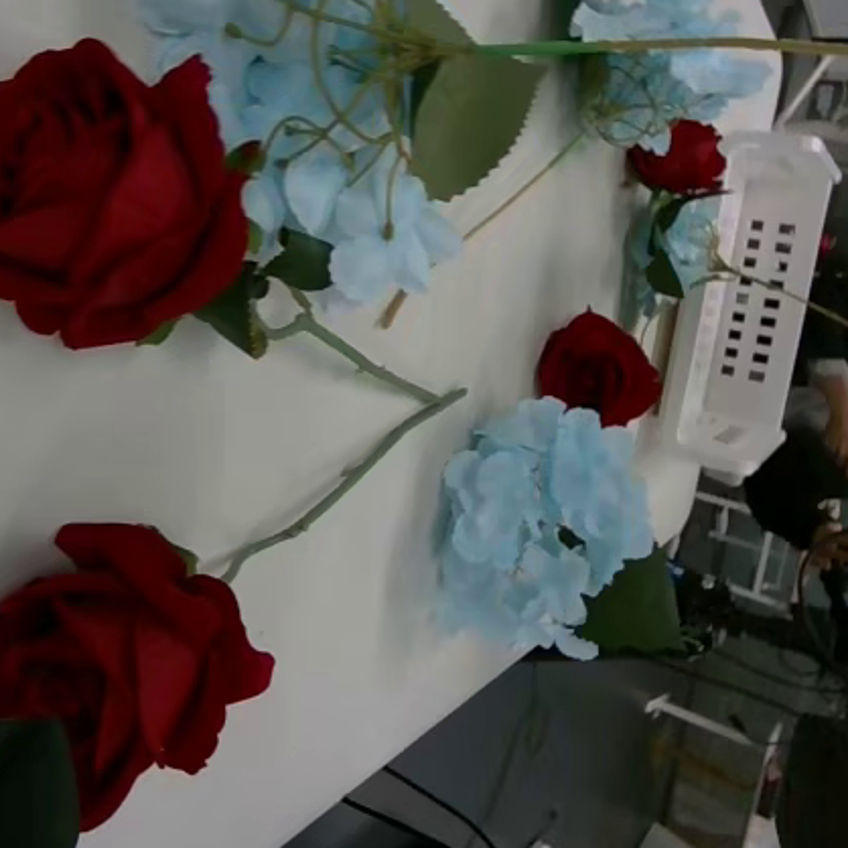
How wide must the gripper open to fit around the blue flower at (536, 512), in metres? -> 0.12 metres
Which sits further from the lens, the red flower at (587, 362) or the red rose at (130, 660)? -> The red flower is further.
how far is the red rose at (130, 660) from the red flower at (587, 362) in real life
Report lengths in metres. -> Close to 0.41 metres.
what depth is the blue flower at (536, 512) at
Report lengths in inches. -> That's 19 inches.
